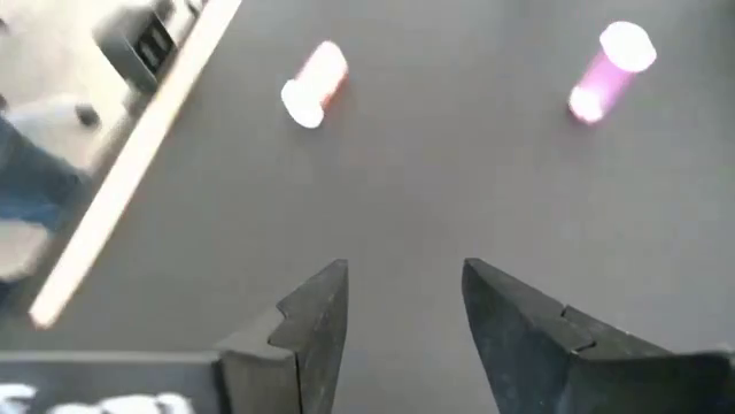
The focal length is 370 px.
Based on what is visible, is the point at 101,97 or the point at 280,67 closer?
the point at 280,67

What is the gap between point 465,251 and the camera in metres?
0.237

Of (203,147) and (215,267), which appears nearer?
(215,267)

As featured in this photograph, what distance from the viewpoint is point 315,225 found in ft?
0.804

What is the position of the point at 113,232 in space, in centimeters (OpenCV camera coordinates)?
(-16.9, 1.6, 24.2)

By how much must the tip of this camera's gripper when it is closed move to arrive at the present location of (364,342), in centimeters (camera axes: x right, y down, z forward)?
(-1.3, 5.8, 10.3)

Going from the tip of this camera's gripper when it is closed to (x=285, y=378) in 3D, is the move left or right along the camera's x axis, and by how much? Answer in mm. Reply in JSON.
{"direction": "left", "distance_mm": 22}

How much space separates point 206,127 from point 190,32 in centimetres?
11.7

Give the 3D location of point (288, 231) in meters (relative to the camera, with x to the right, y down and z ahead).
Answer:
(-0.053, 0.015, 0.243)

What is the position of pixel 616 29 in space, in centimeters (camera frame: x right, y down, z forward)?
(16.4, -11.9, 24.4)

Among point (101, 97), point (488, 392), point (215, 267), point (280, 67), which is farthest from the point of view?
point (101, 97)

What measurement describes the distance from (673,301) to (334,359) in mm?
237

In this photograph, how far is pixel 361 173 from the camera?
0.264 meters

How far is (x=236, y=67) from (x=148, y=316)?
209 millimetres

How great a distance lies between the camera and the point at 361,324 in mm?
216

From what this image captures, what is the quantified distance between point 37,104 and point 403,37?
1.616 meters

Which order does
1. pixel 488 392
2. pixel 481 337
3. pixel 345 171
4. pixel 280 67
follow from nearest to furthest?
pixel 481 337 < pixel 488 392 < pixel 345 171 < pixel 280 67

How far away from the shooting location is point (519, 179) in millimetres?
261

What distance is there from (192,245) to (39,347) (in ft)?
0.315

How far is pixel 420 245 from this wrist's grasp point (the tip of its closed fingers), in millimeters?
132

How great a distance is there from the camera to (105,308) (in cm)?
22.0

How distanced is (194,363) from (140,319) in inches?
8.81

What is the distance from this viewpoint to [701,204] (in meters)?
0.251

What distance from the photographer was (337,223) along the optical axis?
0.246 metres

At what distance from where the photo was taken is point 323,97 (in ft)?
0.938

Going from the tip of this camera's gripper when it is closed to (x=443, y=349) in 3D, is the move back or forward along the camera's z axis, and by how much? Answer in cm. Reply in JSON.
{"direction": "forward", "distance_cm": 10.1}
